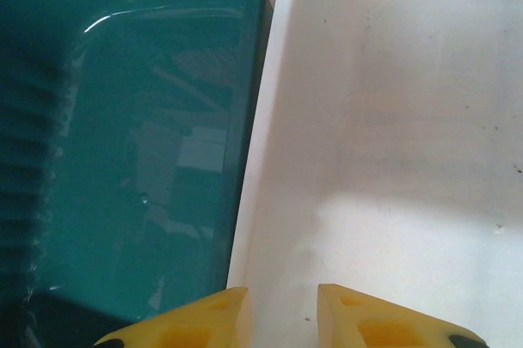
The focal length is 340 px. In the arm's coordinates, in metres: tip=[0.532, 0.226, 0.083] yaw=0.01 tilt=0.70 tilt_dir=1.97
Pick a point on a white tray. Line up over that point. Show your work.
White tray: at (413, 140)
Spot straight below the gripper: (322, 279)
Gap right in the picture ~ 0.042 m
Gap up in the picture ~ 0.057 m
Picture right, in the arm's axes = (cos(yaw), sin(yaw)) = (cos(0.01), sin(0.01)) = (1.000, 0.010)
Picture up, in the arm's axes = (-sin(yaw), cos(yaw)) = (-0.010, 1.000)
Move = gap right * picture right + gap up * picture up = 0.042 * (1.000, 0.010) + 0.057 * (-0.010, 1.000) = (0.041, 0.057) m
Goal = tip + move = (0.532, 0.226) + (0.041, 0.057) = (0.573, 0.283) m
Length of the move = sqrt(0.041**2 + 0.057**2) = 0.070 m
Lined up before the move (within 0.02 m)? 0.070 >= 0.02, so no
